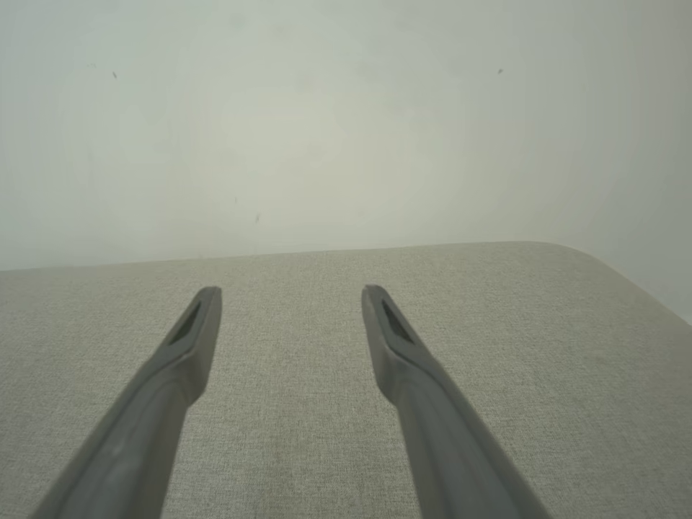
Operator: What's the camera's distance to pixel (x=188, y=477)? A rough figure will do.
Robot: Approximately 20 cm.
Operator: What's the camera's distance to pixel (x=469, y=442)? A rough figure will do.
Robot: Approximately 6 cm.
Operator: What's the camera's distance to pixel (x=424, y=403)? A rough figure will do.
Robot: Approximately 7 cm.
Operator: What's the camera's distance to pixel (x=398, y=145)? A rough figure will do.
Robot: Approximately 56 cm.
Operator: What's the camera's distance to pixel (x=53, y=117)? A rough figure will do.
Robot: Approximately 50 cm.
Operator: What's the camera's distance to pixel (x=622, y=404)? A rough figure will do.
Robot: Approximately 25 cm.
